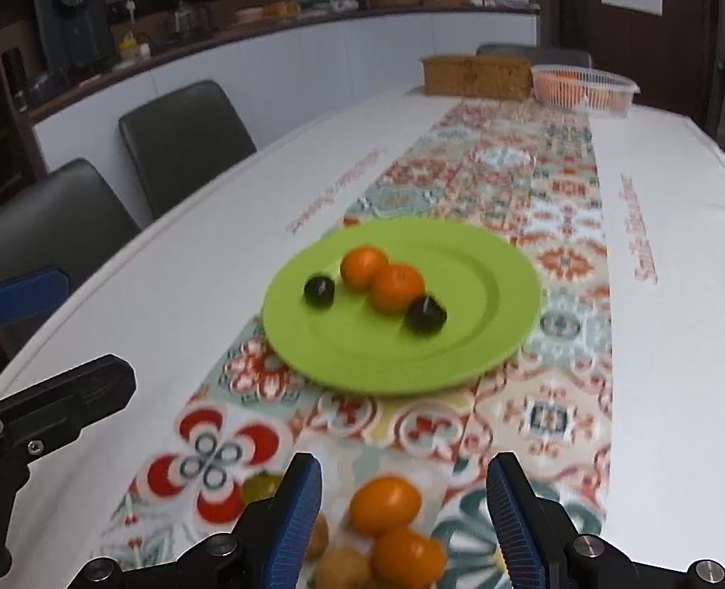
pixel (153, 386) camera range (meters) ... 0.3
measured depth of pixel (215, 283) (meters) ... 0.4
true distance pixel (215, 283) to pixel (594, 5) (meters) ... 2.3
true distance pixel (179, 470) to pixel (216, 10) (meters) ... 2.0
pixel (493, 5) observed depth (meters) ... 1.6
